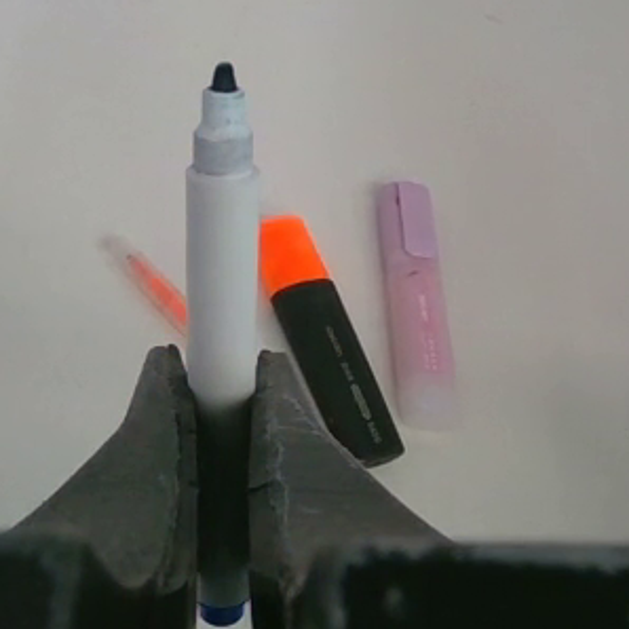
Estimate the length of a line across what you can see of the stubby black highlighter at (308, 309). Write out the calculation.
Physical span ≈ 10.8 cm
Opposite edges: (268, 218), (377, 463)
Span in the image = √((377 − 268)² + (463 − 218)²) = 268 px
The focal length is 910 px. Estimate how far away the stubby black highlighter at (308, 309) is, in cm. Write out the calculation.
Depth = focal length × physical span / span in the image = 910 × 10.8 / 268 = 36.7 cm
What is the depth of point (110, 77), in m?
0.417
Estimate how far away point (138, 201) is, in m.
0.378
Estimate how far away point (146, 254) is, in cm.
36.3
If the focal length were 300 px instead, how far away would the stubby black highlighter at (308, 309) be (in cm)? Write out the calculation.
Depth = focal length × physical span / span in the image = 300 × 10.8 / 268 = 12.1 cm
